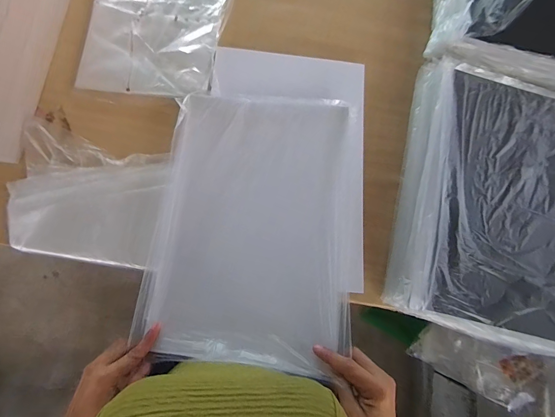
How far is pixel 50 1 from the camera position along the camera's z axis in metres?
0.496

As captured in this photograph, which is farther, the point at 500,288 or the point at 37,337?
the point at 37,337

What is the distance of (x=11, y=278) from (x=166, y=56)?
1370 mm

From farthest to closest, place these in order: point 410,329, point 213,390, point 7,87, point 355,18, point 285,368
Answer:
point 410,329 → point 355,18 → point 7,87 → point 285,368 → point 213,390

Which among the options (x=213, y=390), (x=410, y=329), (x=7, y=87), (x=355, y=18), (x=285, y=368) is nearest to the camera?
(x=213, y=390)

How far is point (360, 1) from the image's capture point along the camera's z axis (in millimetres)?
584

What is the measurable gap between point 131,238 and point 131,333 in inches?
5.08

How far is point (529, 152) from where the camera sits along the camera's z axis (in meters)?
0.478

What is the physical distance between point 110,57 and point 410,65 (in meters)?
0.512

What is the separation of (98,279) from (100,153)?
3.741 ft

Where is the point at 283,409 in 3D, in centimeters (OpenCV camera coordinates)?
(0.5, 16.7, 25.3)

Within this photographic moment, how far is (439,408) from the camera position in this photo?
115.7cm

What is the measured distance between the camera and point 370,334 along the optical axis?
121.3cm

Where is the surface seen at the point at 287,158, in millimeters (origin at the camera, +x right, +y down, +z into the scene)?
(15, -73, 450)

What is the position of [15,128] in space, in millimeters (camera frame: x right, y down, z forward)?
(-390, -119, 454)

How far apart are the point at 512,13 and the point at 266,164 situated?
0.459 m

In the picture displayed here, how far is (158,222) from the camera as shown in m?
0.441

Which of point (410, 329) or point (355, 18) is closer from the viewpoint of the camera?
point (355, 18)

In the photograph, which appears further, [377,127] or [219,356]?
[377,127]

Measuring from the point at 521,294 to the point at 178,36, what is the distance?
0.663 m

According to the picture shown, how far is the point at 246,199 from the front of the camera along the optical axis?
0.444 m

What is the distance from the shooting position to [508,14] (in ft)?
1.601

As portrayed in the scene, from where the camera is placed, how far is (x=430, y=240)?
419 mm
